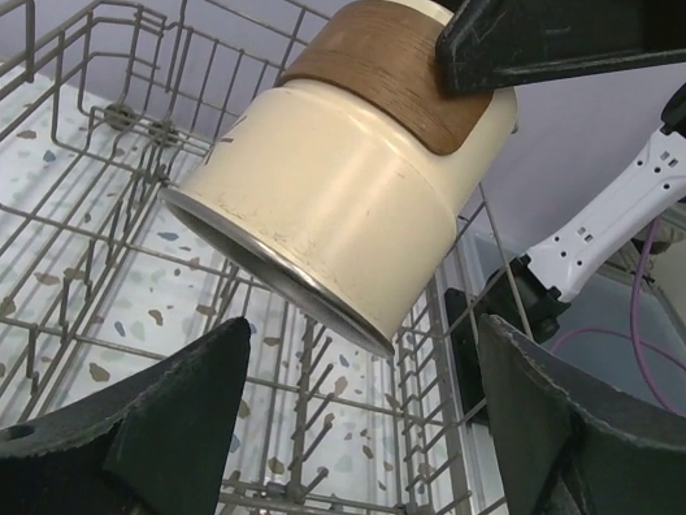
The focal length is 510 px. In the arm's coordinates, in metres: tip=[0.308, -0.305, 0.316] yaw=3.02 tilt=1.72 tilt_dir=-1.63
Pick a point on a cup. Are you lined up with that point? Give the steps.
Cup: at (346, 197)
Spot straight below the gripper: (364, 323)
Error right in the image: about -0.023 m
Error up in the image: about -0.005 m, ignoring height (the point only appears above the landing spot because of the viewpoint)
Image right, in the arm's axes = (cos(yaw), sin(yaw)) = (cos(3.02), sin(3.02)) = (-0.993, 0.121)
Image up, in the arm's axes = (-sin(yaw), cos(yaw)) = (-0.121, -0.993)
Move = error right * image right + error up * image up = -0.023 * (-0.993, 0.121) + (-0.005) * (-0.121, -0.993) = (0.023, 0.002) m
Target = tip + move = (0.308, -0.305) + (0.023, 0.002) = (0.331, -0.303) m
Length of the move = sqrt(0.023^2 + 0.002^2) = 0.023 m
Lined up (within 0.02 m)? 0.023 >= 0.02, so no
